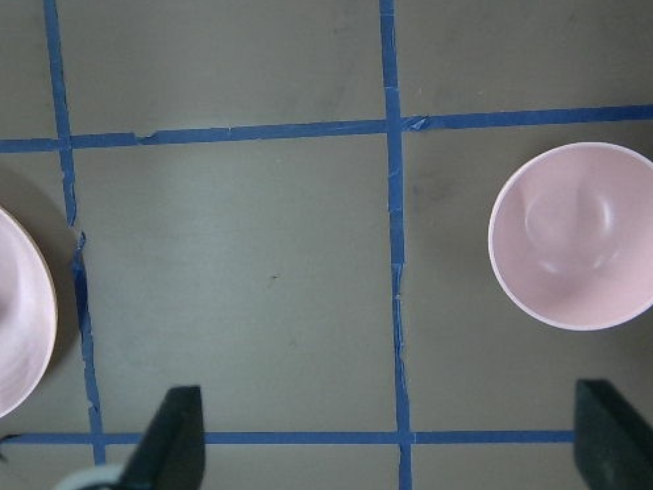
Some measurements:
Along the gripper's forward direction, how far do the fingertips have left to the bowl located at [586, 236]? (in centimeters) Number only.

26.4

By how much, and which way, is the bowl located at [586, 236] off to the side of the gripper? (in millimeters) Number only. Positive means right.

+156

